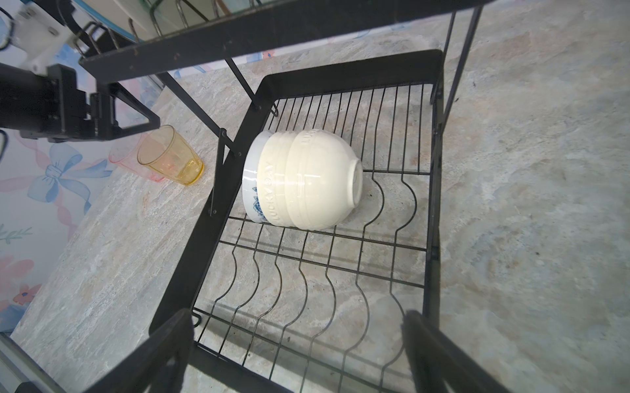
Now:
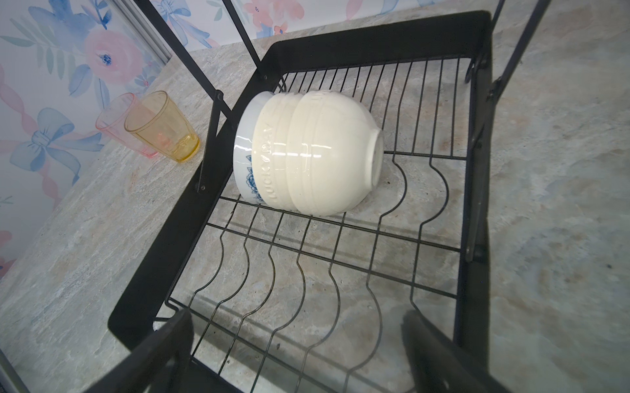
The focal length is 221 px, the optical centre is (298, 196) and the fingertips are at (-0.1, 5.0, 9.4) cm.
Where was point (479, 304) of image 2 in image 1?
[436, 291]
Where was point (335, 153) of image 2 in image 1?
[323, 180]
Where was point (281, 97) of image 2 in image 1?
[278, 137]
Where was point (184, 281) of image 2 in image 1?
[203, 292]
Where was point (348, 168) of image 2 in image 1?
[334, 192]
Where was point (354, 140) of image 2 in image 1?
[337, 169]
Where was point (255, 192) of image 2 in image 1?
[261, 215]
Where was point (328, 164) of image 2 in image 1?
[318, 189]
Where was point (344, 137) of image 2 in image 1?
[330, 167]
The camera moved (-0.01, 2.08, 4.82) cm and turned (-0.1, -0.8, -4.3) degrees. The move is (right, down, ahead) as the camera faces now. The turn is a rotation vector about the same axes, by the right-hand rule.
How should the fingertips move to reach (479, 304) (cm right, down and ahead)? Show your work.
In image 1: (436, 291)
Lens distortion: small
Without the rotation = (436, 291) rotated by (0.1, 0.8, 4.3) degrees = (433, 302)
Shift in x = 433 - 479 = -46 px
Pixels from centre = 433 - 298 = 135 px
Depth = (focal length * move right - pixels from centre * move ahead) / shift = (221 * (-0.01) - 135 * 4.82) / (-46) = (-2.21 - 650.7) / (-46) = -652.91 / (-46) = 14.2 cm
Right of the camera ~ 11.8 cm
Down from the camera ~ 6.5 cm
Offset = (right, down, depth) - fingertips = (11.8, 6.5, 14.2) - (-0.1, 5.0, 9.4) = (11.9, 1.5, 4.8) cm
Between the fingers? no
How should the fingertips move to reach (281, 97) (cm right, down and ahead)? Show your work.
In image 1: (278, 137)
Lens distortion: small
Without the rotation = (278, 137) rotated by (0.1, 0.8, 4.3) degrees = (286, 135)
Shift in y = 135 - 97 = 38 px
Pixels from centre = 135 - 196 = -61 px
Depth = (focal length * move down - pixels from centre * move ahead) / shift = (221 * 2.08 - (-61) * 4.82) / 38 = (459.68 - (-294.02)) / 38 = 753.7 / 38 = 19.8 cm
Right of the camera ~ -1.5 cm
Down from the camera ~ -8.4 cm
Offset = (right, down, depth) - fingertips = (-1.5, -8.4, 19.8) - (-0.1, 5.0, 9.4) = (-1.4, -13.4, 10.4) cm
Between the fingers? no
